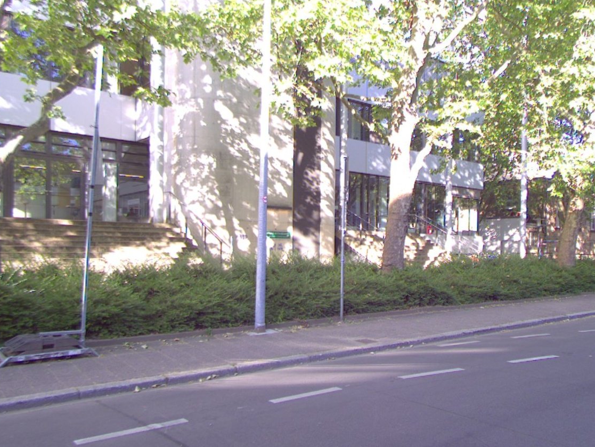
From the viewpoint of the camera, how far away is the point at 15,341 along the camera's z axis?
6899mm

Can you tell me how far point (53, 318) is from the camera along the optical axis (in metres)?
7.62

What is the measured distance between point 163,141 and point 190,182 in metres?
1.61

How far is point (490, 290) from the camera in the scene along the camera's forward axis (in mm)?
13940

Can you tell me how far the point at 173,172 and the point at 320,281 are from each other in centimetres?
930

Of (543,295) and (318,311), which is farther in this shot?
(543,295)

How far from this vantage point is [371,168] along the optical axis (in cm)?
2919

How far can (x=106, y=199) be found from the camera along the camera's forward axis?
2174cm

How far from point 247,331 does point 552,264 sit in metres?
13.4

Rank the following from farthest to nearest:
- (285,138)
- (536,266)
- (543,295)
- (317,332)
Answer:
1. (285,138)
2. (536,266)
3. (543,295)
4. (317,332)

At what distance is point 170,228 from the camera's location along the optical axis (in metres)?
17.6

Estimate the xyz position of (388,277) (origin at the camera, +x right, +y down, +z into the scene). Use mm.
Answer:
(2127, 1202, 12157)

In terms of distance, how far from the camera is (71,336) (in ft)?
23.3

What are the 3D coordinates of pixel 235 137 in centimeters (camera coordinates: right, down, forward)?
(-213, -284, 1859)

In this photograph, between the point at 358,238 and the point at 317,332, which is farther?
the point at 358,238

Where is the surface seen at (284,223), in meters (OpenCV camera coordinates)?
(-0.45, 0.00, 19.74)

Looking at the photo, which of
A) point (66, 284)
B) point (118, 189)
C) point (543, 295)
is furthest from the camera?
point (118, 189)

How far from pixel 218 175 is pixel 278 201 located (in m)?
2.56

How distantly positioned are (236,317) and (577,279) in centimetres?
1259

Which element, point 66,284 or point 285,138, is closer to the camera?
point 66,284

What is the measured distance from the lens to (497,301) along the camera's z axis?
14049mm

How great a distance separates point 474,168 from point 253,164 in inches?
822

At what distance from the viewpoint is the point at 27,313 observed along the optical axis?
7.40m
